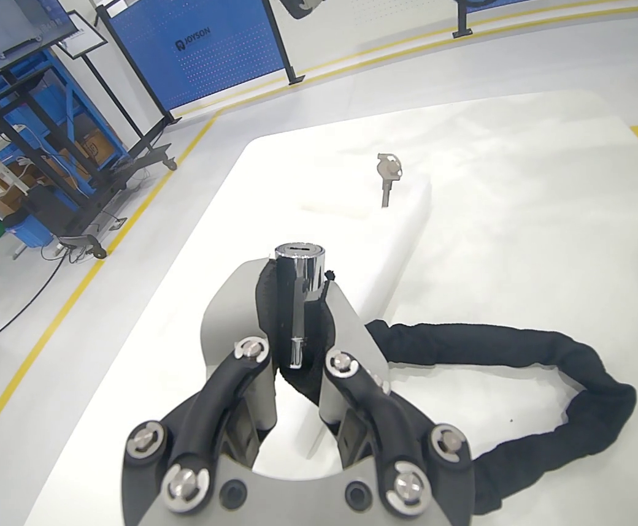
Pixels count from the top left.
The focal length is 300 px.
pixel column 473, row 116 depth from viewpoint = 47.7cm
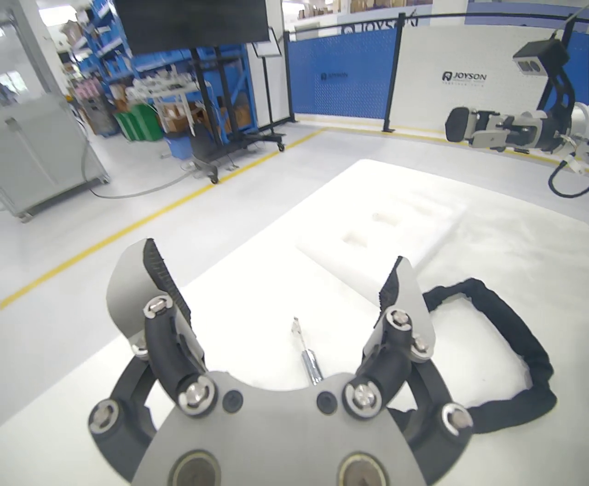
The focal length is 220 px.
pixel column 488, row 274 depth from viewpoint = 35.3cm
